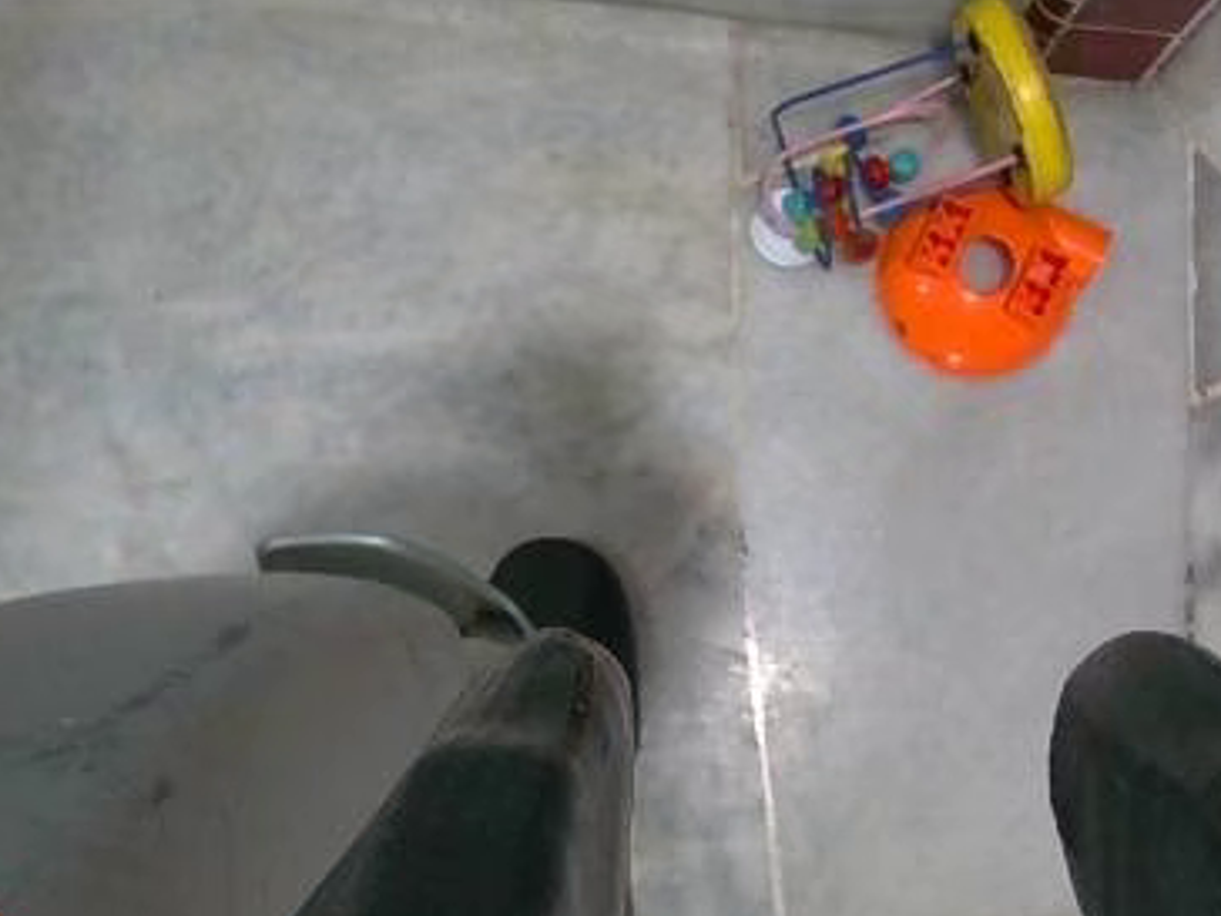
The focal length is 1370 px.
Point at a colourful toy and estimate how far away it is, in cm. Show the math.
Position in the image: (984, 270)
Edge pixels: (900, 221), (1061, 324)
Apparent size = √((1061 - 900)² + (324 - 221)²) = 191 px
Actual size ≈ 8.2 cm
Distance from the camera = focal length × actual size / apparent size = 1370 × 8.2 / 191 = 58.8 cm
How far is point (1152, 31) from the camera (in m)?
0.554
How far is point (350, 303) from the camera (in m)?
0.607
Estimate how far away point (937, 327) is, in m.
0.594
